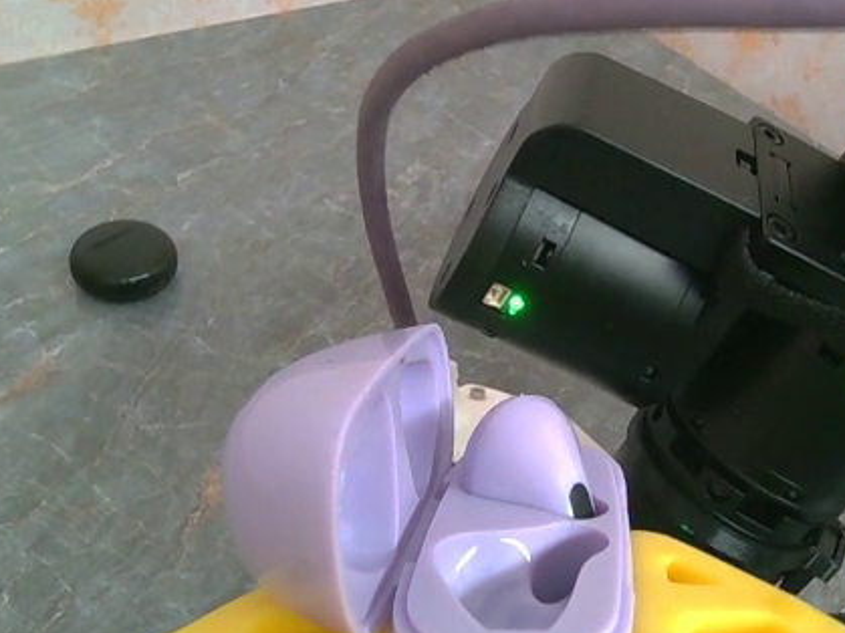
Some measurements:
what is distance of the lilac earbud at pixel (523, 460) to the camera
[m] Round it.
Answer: 0.08 m
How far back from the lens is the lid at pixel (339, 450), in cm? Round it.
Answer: 6 cm
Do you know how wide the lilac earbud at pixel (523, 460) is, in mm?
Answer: 12 mm
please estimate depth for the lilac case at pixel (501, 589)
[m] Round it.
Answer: 0.07 m
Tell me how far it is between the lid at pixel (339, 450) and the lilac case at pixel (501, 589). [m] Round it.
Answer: 0.02 m
